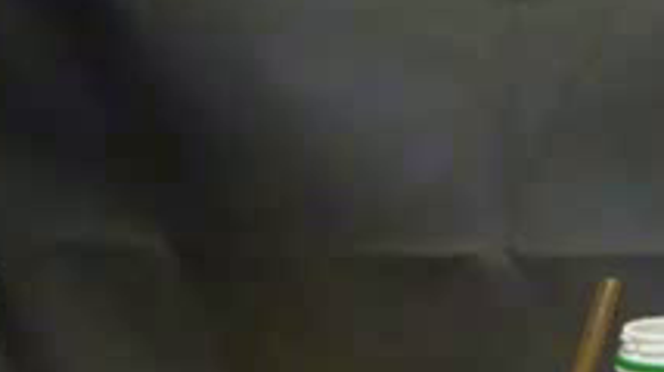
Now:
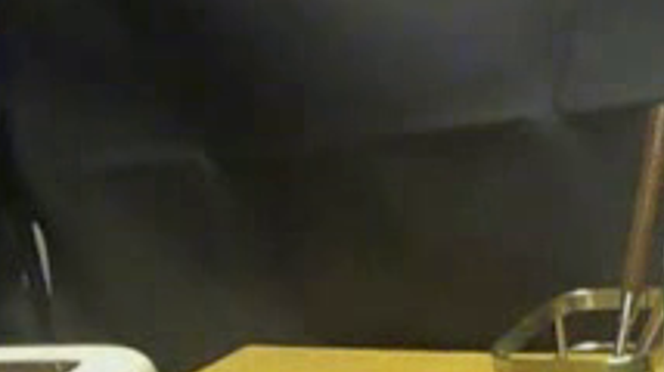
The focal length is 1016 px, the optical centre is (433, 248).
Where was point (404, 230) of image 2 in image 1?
[345, 339]
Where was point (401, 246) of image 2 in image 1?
[340, 354]
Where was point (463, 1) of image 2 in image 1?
[432, 130]
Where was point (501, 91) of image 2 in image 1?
[455, 220]
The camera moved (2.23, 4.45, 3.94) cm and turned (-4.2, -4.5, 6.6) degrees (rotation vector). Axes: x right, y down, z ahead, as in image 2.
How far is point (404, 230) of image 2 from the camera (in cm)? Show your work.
Same point in image 1: (345, 339)
Lens distortion: too large to triangulate
Estimated depth ≈ 77.7 cm
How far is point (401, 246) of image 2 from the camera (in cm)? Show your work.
Same point in image 1: (340, 354)
Lens distortion: too large to triangulate
Estimated depth ≈ 78.2 cm
